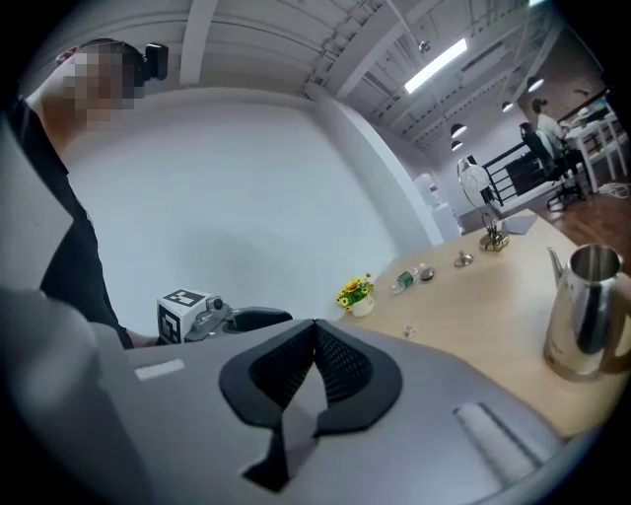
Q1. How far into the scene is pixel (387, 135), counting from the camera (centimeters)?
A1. around 292.2 centimeters

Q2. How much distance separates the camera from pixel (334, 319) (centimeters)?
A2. around 74.3 centimeters

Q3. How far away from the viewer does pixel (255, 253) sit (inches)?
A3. around 25.8 inches

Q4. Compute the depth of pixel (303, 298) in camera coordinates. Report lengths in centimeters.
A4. around 70.2 centimeters

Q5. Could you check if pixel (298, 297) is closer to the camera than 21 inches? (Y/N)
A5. N

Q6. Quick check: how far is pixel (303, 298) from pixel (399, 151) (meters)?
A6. around 4.056 meters

